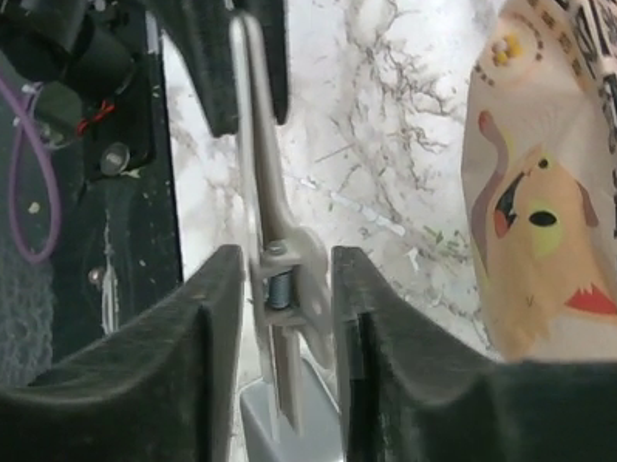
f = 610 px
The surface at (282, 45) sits 6.0 in from the camera.
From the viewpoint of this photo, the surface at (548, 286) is 10.3 in away.
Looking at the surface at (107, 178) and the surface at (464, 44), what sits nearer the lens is the surface at (464, 44).
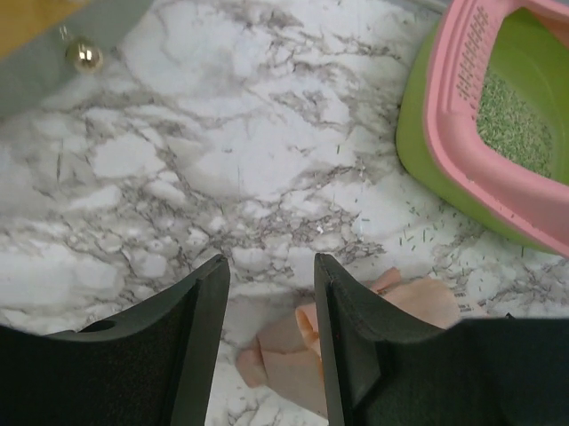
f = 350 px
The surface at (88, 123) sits 11.6 in from the camera.
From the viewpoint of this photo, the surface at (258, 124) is 14.2 in away.
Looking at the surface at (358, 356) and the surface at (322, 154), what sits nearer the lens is the surface at (358, 356).
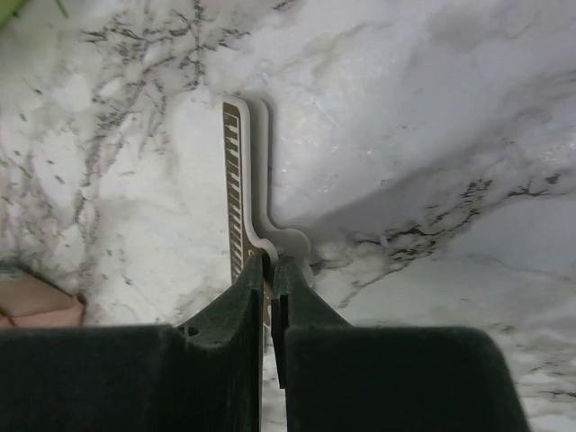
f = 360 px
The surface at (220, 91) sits 5.9 in from the camera.
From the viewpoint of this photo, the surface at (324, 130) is 5.4 in away.
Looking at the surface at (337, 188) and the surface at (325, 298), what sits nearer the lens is the surface at (337, 188).
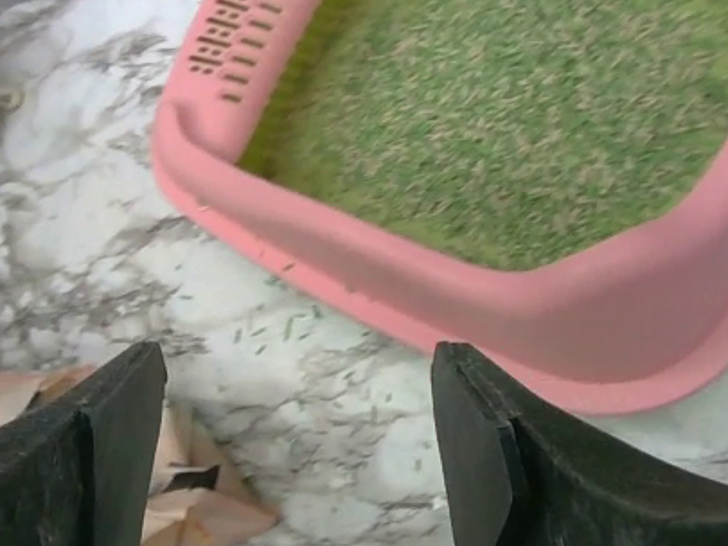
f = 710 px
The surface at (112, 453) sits 4.3 in from the camera.
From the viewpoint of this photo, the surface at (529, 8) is 16.8 in away.
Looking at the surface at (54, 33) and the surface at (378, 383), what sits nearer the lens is the surface at (378, 383).
